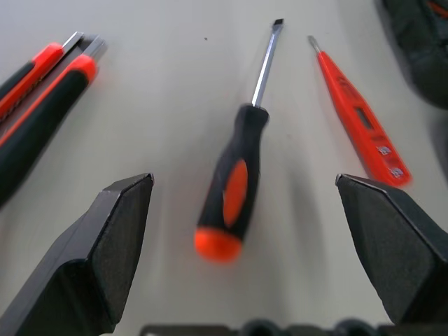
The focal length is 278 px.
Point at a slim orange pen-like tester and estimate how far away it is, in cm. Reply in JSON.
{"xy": [357, 116], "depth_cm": 15.4}
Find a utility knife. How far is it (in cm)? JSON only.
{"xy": [38, 107], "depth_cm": 12.0}
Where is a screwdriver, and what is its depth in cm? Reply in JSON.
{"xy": [238, 178], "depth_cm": 11.5}
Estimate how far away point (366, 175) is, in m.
0.15
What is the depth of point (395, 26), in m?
0.20
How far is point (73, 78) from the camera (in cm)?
13.0
